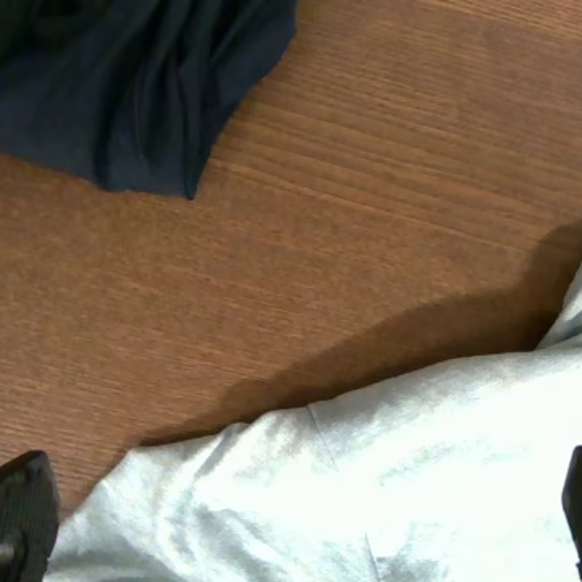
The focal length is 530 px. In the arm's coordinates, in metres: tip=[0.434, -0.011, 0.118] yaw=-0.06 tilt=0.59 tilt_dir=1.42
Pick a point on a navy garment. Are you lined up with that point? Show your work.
Navy garment: pixel (96, 86)
Spot straight below the gripper: (292, 411)
Offset right in the picture: about -0.075 m
Offset up in the picture: about 0.122 m
Picture right, in the arm's axes = (cos(yaw), sin(yaw)) = (cos(-0.06), sin(-0.06)) = (0.998, -0.060)
Picture up, in the arm's axes = (-sin(yaw), cos(yaw)) = (0.060, 0.998)
Move = offset right * picture right + offset up * picture up = -0.075 * (0.998, -0.060) + 0.122 * (0.060, 0.998) = (-0.068, 0.126) m
Goal = tip + move = (0.434, -0.011) + (-0.068, 0.126) = (0.366, 0.115) m
Distance to move = sqrt((-0.068)^2 + 0.126^2) = 0.143 m
Lined up (within 0.02 m)? 0.143 >= 0.02, so no
